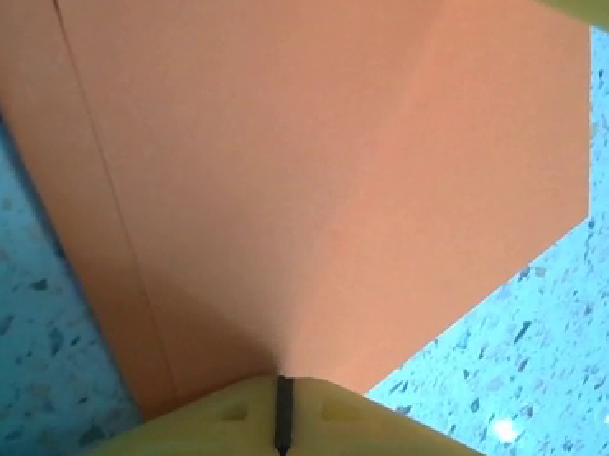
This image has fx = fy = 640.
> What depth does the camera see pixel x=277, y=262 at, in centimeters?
8.7 cm.
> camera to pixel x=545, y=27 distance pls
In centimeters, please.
10.7 cm.
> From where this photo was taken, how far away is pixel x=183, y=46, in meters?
0.068 m.
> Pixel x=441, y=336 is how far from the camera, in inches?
4.7 in.
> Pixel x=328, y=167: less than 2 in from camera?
No.
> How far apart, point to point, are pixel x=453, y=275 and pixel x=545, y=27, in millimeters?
45 mm.
